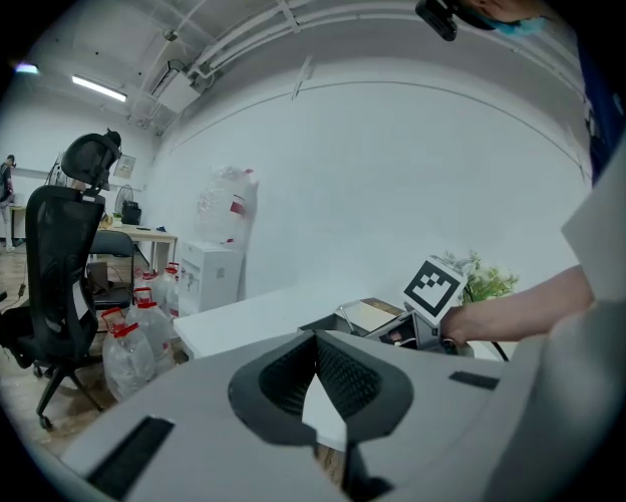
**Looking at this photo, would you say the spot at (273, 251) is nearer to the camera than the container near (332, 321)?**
No.

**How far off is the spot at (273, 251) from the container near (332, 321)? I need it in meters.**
Approximately 0.617 metres.

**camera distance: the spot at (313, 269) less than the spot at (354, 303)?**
No.

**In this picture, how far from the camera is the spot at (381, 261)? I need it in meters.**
Close to 0.653 metres.

